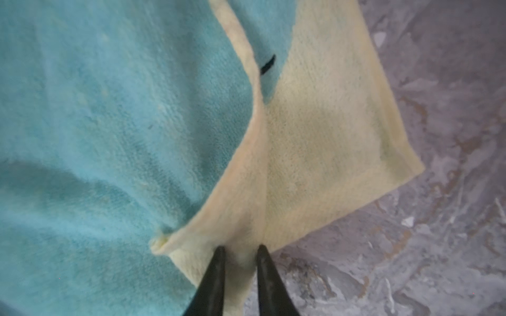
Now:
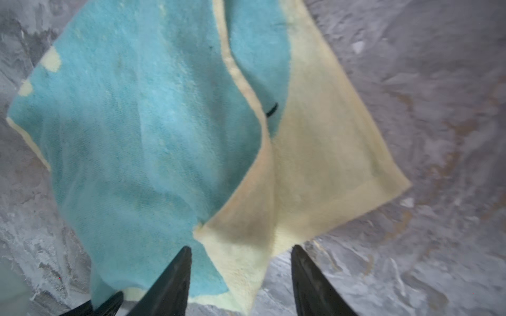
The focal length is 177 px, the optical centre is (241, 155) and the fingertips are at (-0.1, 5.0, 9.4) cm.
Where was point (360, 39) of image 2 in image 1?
[383, 29]
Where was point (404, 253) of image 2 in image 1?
[398, 273]
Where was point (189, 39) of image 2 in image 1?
out of view
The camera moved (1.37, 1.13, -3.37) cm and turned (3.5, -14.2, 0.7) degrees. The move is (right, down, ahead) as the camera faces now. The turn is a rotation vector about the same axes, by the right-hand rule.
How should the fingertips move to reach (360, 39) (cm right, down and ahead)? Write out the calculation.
Match in image 1: (383, 29)
Lens distortion: small
With the camera's turn undone = (383, 29) rotated by (-3.5, 14.2, -0.7) degrees = (462, 10)
Shift in x = 462 − 360 = 102 px
Pixels from centre = 462 − 241 = 221 px
Depth = (focal length × move right − pixels from centre × move ahead) / shift = (177 × 1.37 − 221 × (-3.37)) / 102 = (242.49 − (-744.77)) / 102 = 987.26 / 102 = 9.7 cm
Right of the camera ≈ 6.6 cm
Down from the camera ≈ -6.0 cm
Offset = (right, down, depth) − fingertips = (6.6, -6.0, 9.7) − (-0.1, 5.0, 9.4) = (6.7, -11.0, 0.3) cm
Between the fingers? no
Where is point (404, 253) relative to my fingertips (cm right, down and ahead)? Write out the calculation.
Match in image 1: (398, 273)
Lens distortion: small
With the camera's turn undone = (398, 273) rotated by (-3.5, 14.2, -0.7) degrees = (518, 331)
Shift in x = 518 − 404 = 114 px
Pixels from centre = 518 − 241 = 277 px
Depth = (focal length × move right − pixels from centre × move ahead) / shift = (177 × 1.37 − 277 × (-3.37)) / 114 = (242.49 − (-933.49)) / 114 = 1175.98 / 114 = 10.3 cm
Right of the camera ≈ 9.5 cm
Down from the camera ≈ 5.4 cm
Offset = (right, down, depth) − fingertips = (9.5, 5.4, 10.3) − (-0.1, 5.0, 9.4) = (9.6, 0.4, 0.9) cm
Between the fingers? no
